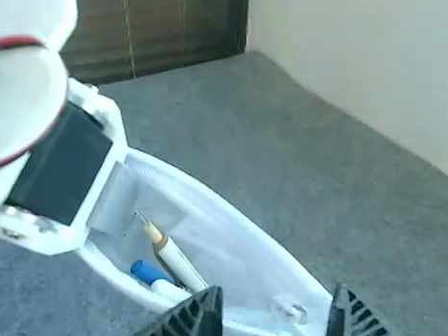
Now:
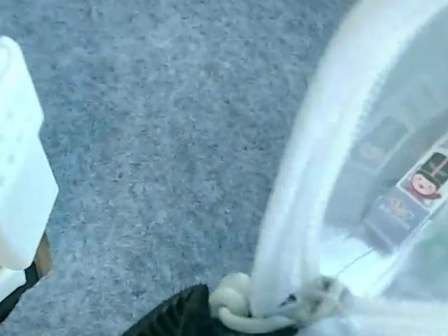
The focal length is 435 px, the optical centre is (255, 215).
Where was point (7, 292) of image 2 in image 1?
out of view
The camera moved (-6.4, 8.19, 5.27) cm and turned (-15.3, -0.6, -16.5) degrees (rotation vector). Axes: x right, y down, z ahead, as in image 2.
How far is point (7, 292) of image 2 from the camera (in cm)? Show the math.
In image 1: out of view, so can't triangulate
Depth by eye ≈ 18.6 cm
